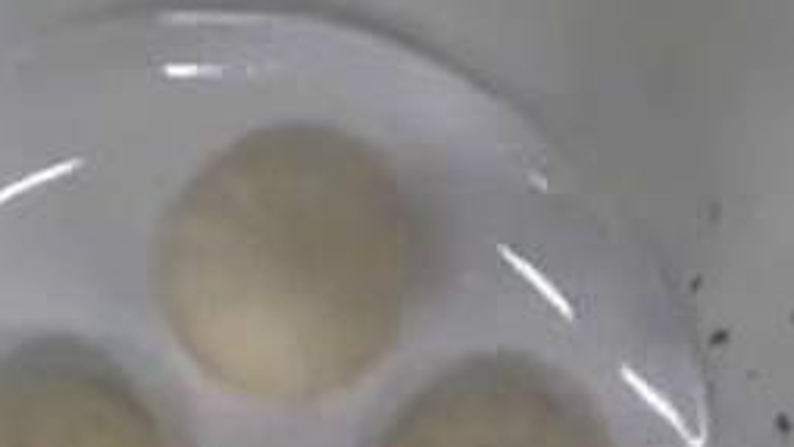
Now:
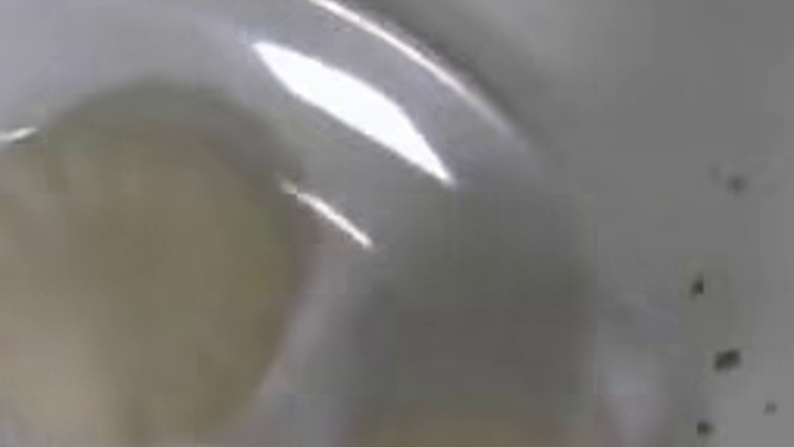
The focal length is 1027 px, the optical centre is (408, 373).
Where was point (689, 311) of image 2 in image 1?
[689, 304]
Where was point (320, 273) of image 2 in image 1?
[421, 268]
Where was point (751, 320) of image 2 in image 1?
[735, 305]
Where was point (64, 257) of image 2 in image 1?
[234, 254]
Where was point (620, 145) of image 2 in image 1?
[633, 178]
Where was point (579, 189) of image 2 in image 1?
[605, 210]
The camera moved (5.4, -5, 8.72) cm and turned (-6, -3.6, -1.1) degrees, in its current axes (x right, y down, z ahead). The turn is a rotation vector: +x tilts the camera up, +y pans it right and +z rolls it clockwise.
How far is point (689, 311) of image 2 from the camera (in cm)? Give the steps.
Match in image 1: (689, 304)
Lens distortion: small
Corrected for the turn = (689, 304) rotated by (6, 3.6, 1.1) degrees = (766, 199)
Disparity in y = 199 - 311 = -112 px
Pixels from centre = 199 - 373 = -174 px
Depth = (focal length * move down - pixels from centre * move ahead) / disparity = (1027 * (-5) - (-174) * 8.72) / (-112) = (-5135 - (-1517.28)) / (-112) = -3617.72 / (-112) = 32.3 cm
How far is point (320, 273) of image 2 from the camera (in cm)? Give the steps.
Match in image 1: (421, 268)
Lens distortion: small
Corrected for the turn = (421, 268) rotated by (6, 3.6, 1.1) degrees = (490, 158)
Disparity in x = 490 - 320 = 170 px
Pixels from centre = 490 - 408 = 82 px
Depth = (focal length * move right - pixels from centre * move ahead) / disparity = (1027 * 5.4 - 82 * 8.72) / 170 = (5545.8 - 715.04) / 170 = 4830.76 / 170 = 28.4 cm
